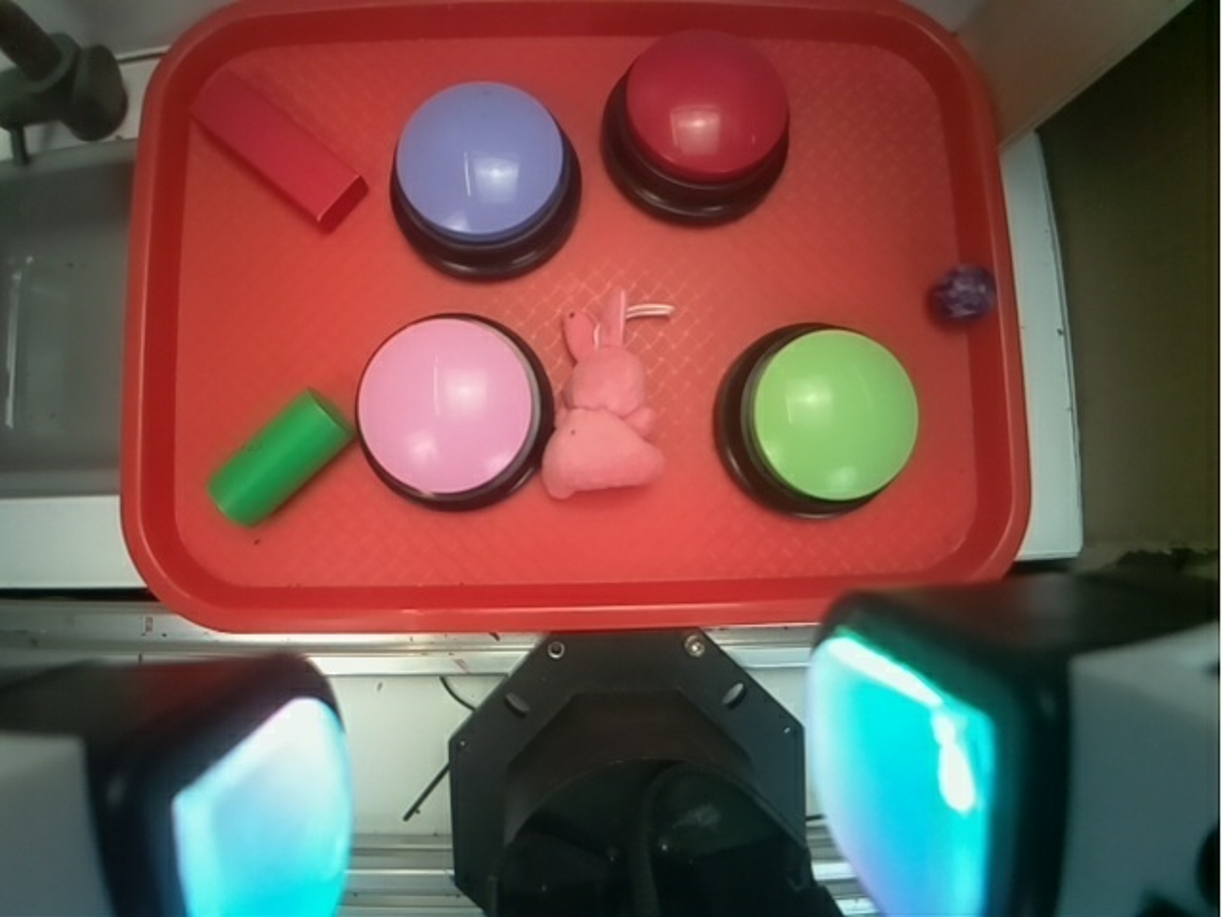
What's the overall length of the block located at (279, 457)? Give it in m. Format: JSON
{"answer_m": 0.064}
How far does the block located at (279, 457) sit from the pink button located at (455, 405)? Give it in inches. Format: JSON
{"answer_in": 3.1}
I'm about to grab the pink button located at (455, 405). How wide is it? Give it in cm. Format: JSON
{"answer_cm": 7.3}
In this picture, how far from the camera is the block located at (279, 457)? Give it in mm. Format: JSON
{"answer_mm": 256}
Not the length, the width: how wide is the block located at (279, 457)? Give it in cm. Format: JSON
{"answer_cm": 2.8}
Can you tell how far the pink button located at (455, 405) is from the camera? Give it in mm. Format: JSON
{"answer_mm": 248}
